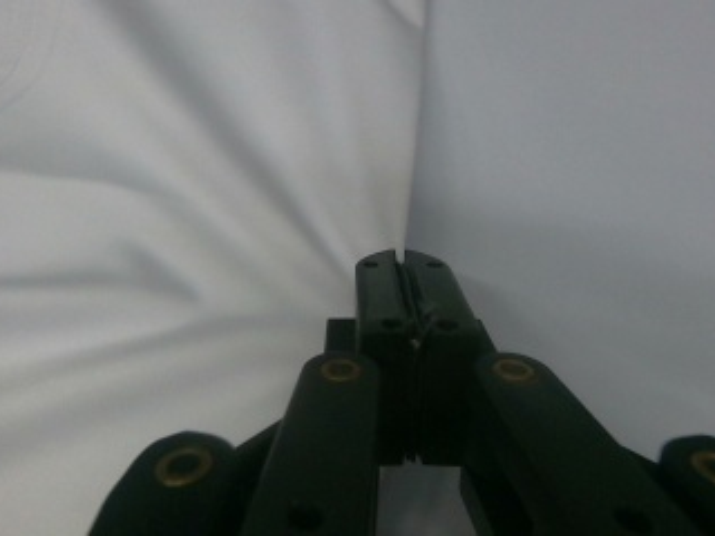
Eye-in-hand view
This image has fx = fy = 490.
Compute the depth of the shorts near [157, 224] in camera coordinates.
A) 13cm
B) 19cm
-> A
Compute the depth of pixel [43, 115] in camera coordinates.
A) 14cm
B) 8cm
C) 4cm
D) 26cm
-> A
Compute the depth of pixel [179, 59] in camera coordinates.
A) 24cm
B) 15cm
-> B
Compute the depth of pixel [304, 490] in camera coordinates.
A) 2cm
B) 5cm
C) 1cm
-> B
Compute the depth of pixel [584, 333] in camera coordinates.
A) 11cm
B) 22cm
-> A
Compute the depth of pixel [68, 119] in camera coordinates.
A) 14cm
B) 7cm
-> A
